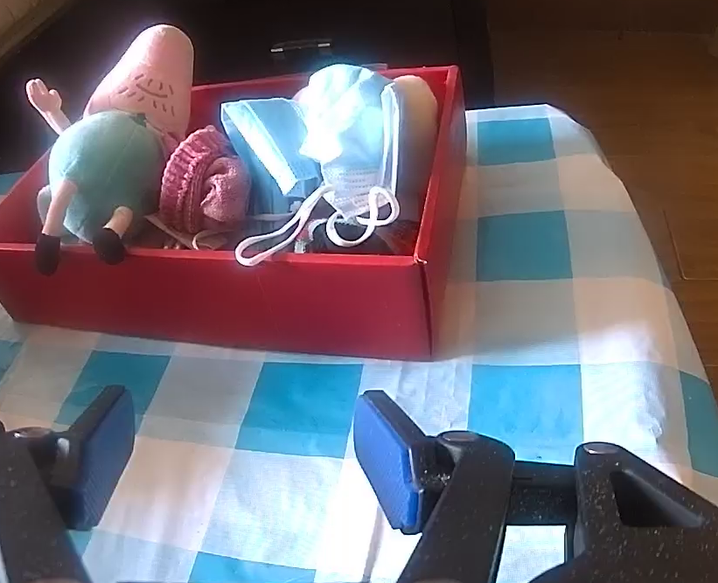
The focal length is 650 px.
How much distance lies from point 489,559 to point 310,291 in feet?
0.788

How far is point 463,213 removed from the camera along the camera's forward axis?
399 millimetres

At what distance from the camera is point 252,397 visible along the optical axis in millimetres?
326

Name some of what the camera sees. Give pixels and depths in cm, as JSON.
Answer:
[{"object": "red box", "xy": [220, 292], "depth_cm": 31.8}, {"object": "plush pig", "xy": [107, 161], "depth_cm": 33.9}]

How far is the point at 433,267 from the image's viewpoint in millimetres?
301

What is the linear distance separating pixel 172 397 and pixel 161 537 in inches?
3.26

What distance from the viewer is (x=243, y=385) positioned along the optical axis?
33.2 cm

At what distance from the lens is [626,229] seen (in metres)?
0.365

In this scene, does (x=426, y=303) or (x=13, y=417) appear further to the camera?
(x=13, y=417)

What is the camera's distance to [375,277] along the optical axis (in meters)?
0.287

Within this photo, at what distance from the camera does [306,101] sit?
1.176ft

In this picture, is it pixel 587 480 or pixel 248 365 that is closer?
pixel 587 480

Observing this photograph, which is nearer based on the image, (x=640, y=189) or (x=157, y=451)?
(x=157, y=451)

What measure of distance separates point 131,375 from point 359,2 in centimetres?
65.1

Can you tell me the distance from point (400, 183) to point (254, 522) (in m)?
0.174

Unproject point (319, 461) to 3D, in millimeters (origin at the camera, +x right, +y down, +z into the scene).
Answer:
(-17, 78, 295)

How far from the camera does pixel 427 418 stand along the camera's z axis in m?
0.302

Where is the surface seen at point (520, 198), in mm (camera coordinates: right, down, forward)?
(103, -56, 399)
